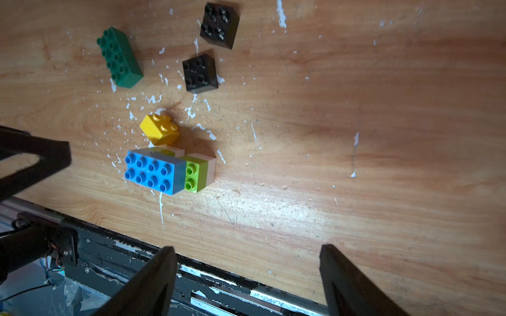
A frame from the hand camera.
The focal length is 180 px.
Estimate the distance between the fingertips and the yellow brick @ column 159, row 128.
That's about 17.6 centimetres.
Estimate the distance between the fingertips and the dark green plastic brick @ column 113, row 43.
That's about 28.4 centimetres.
